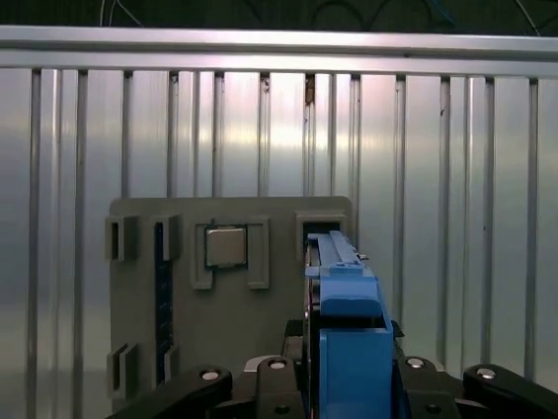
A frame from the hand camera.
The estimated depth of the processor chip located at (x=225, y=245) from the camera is 33 cm.
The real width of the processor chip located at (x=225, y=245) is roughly 3 cm.
